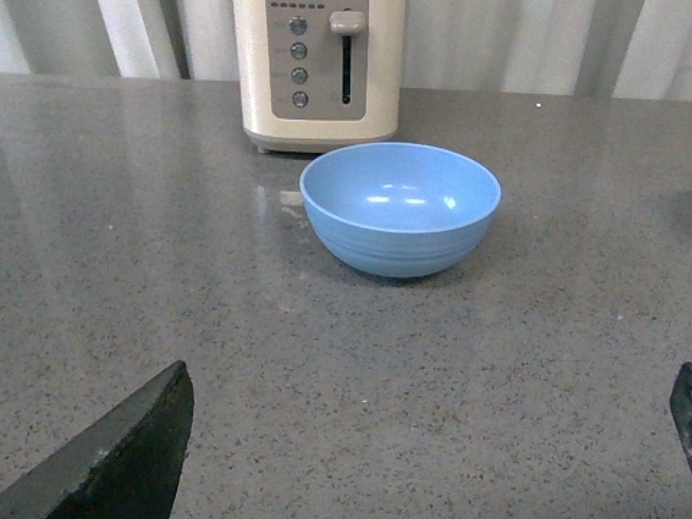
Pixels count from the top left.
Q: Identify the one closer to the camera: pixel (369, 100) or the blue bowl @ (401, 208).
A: The blue bowl @ (401, 208), I think.
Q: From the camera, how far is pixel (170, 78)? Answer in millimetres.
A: 787 mm.
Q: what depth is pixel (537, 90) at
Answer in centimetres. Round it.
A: Roughly 76 cm from the viewpoint.
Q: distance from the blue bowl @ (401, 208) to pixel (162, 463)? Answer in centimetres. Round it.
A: Just about 37 cm.
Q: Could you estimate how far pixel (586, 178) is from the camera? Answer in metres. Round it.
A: The camera is 0.54 m from pixel (586, 178).
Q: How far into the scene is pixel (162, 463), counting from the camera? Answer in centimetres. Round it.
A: Roughly 9 cm.
